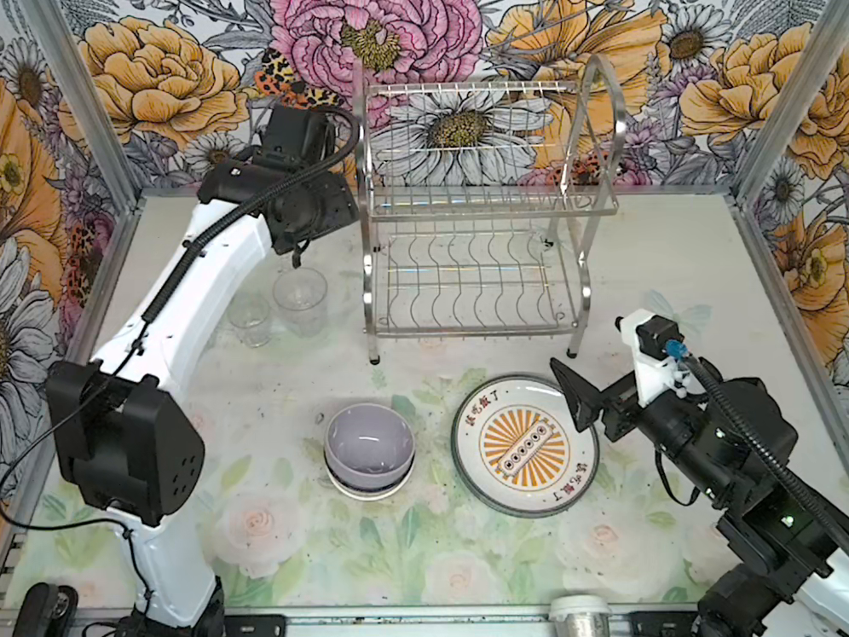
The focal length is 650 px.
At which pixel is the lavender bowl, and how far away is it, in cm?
(369, 446), 86.6 cm
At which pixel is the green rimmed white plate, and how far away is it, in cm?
(568, 502), 83.7 cm
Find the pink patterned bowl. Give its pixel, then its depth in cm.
(382, 494), 81.2 cm
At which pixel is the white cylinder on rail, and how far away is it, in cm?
(583, 622), 72.6 cm
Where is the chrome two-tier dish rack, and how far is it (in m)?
(491, 193), 1.297 m
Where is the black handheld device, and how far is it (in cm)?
(44, 610), 73.5 cm
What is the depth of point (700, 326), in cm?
105.3
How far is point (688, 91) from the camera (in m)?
1.122
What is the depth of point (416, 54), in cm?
106.5
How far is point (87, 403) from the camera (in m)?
0.503
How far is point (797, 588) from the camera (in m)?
0.541
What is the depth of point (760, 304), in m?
1.102
